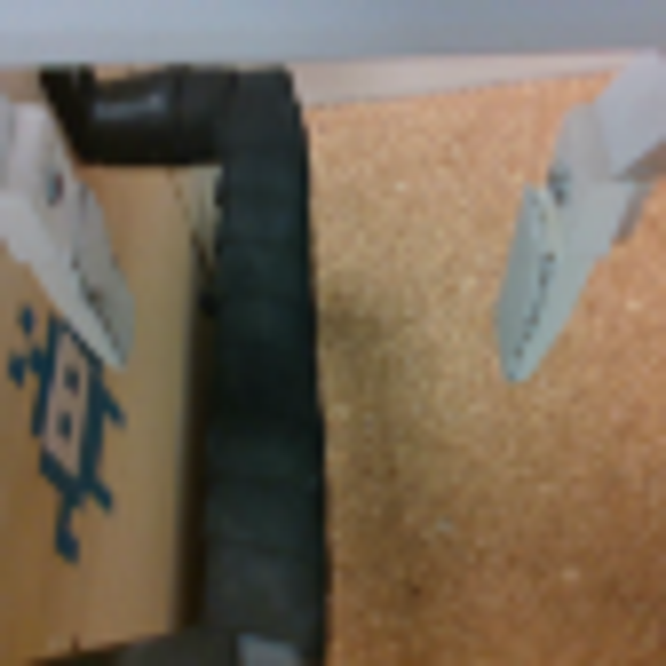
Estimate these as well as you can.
What's the camera depth reading for the spot at pixel column 368, row 194? About 17.5 inches.
Along the viewing direction, how far away is the spot at pixel column 606, row 432? About 13.9 inches.
By what amount is the spot at pixel column 321, row 249 deeper than the spot at pixel column 384, row 558? About 3.6 inches.
Check whether the distance from the camera to the spot at pixel column 360, row 622 is below 7 inches. (yes/no) No.
What is the depth value of the spot at pixel column 503, row 210? About 16.9 inches.
Please give distance of the spot at pixel column 503, row 210 from the spot at pixel column 360, row 622. About 8.6 inches.
depth of the spot at pixel column 376, row 558 About 13.2 inches.
